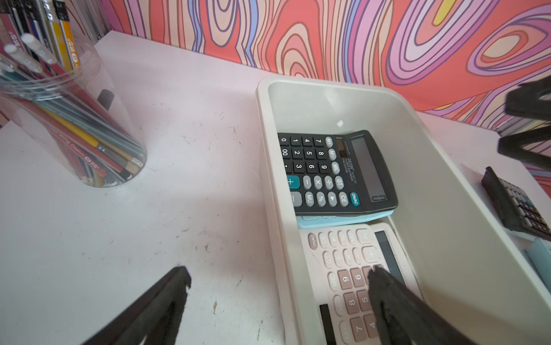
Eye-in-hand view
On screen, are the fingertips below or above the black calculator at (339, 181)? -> below
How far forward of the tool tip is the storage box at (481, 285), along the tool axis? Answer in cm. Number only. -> 6
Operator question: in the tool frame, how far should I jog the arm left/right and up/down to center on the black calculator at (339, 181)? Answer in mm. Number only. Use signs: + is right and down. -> 80, 36
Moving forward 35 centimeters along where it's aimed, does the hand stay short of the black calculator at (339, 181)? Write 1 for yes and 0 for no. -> 0
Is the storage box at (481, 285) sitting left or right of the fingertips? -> right
